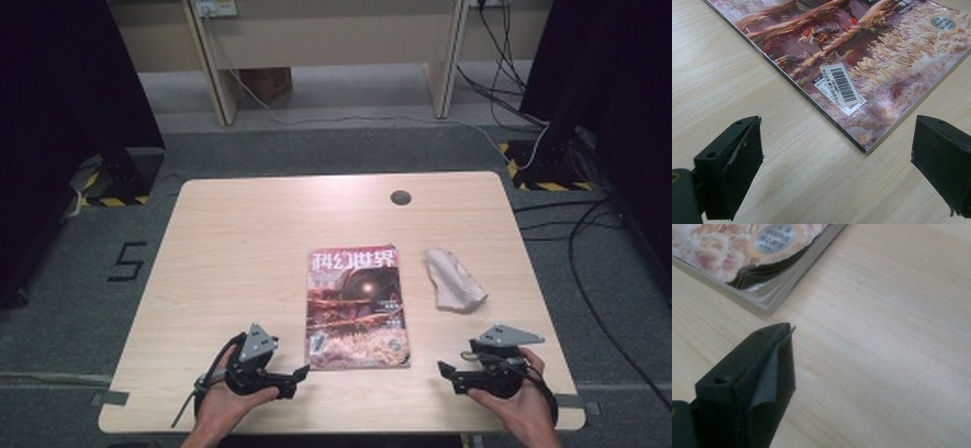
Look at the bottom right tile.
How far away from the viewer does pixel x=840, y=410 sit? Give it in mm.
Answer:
123 millimetres
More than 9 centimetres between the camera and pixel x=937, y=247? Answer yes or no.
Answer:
yes
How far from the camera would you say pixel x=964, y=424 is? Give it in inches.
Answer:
4.2 inches
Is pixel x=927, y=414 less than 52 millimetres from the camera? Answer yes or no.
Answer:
no
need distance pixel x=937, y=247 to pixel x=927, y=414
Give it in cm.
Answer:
8.3 centimetres
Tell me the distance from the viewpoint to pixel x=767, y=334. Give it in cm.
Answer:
8.7 centimetres
